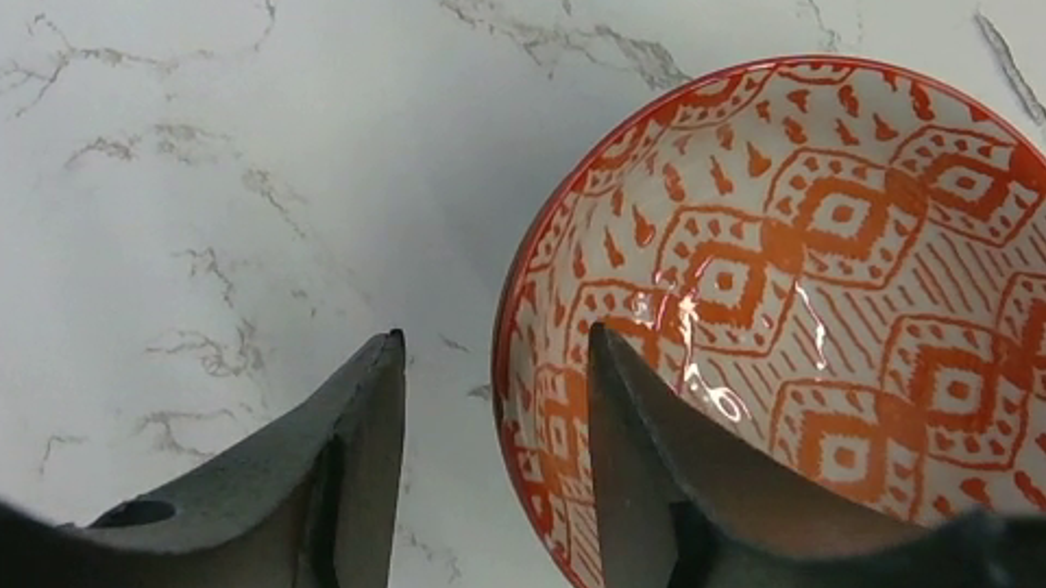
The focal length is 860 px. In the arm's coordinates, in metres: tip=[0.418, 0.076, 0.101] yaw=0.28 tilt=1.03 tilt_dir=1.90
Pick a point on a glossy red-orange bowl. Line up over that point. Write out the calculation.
Glossy red-orange bowl: at (833, 251)
Going straight down, the gripper lands at: (528, 359)
Error right in the picture ≈ 0.065 m
Error up in the picture ≈ 0.020 m
Picture right, in the arm's axes = (cos(yaw), sin(yaw)) = (cos(0.28), sin(0.28)) = (0.961, 0.276)
Picture up, in the arm's axes = (-sin(yaw), cos(yaw)) = (-0.276, 0.961)
Move = error right * picture right + error up * picture up = 0.065 * (0.961, 0.276) + 0.020 * (-0.276, 0.961) = (0.057, 0.037) m
Target = tip + move = (0.418, 0.076) + (0.057, 0.037) = (0.475, 0.113) m
Length of the move = sqrt(0.057^2 + 0.037^2) = 0.068 m
Lined up before moving (within 0.02 m)? 0.068 >= 0.02, so no
